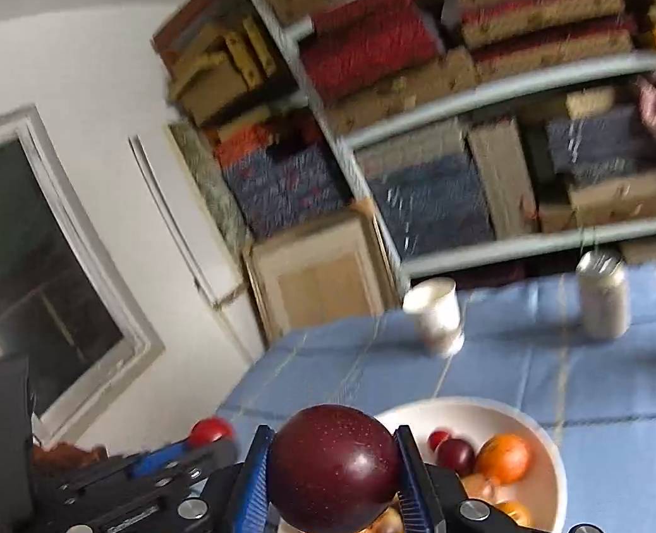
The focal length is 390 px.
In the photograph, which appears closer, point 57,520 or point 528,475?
point 57,520

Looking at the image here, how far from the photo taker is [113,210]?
1.34 m

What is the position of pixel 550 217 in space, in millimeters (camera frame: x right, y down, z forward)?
(724, -189, 1135)

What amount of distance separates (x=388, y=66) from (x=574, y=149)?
0.62 metres

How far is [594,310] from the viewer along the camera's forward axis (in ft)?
1.21

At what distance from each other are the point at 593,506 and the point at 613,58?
3.946ft

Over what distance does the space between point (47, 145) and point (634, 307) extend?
175.0 centimetres

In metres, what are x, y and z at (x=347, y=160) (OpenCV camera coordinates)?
(0.071, -0.392, 1.403)

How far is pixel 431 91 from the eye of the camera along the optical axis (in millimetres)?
1129

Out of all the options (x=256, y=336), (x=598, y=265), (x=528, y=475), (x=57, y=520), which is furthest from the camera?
(x=256, y=336)

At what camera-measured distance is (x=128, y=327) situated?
138.0 cm

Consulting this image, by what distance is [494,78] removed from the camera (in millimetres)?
1025

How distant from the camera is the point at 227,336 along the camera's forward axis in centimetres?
164.1

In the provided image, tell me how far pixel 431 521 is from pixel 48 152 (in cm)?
164.7

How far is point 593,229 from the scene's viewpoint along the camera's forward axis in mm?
1049

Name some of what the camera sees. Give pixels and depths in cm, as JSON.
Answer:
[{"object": "dark maroon plum", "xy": [334, 467], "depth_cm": 8.8}]

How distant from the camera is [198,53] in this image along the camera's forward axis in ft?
4.76

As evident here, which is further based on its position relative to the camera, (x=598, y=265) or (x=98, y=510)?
(x=598, y=265)
